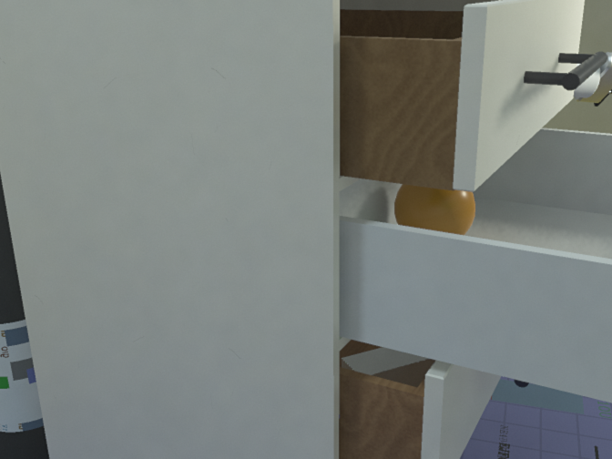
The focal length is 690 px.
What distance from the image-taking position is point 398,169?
39.3cm

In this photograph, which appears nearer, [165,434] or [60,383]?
[165,434]

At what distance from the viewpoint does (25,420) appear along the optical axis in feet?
2.18

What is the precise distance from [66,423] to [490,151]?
43.6cm

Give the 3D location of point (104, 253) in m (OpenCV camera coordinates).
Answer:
(-0.149, 0.018, 0.514)

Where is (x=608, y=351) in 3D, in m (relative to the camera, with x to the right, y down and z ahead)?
(0.163, 0.066, 0.366)

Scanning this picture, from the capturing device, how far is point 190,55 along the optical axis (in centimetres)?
42.1

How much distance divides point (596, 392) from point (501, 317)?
0.212 feet

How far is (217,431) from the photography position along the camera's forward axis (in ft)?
1.69

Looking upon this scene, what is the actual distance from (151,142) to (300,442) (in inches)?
8.97

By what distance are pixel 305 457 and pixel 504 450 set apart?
295 mm

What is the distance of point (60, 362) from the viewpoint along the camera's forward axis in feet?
1.91

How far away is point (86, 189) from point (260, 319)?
6.36 inches

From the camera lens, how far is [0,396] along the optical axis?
65.3 cm

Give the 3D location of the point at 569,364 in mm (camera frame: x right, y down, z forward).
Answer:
(147, 75, 379)

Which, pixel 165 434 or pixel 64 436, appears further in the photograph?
pixel 64 436

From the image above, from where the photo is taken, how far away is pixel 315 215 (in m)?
0.41

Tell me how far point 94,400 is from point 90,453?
2.33 inches

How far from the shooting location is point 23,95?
50.3 cm

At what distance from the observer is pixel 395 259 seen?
412mm
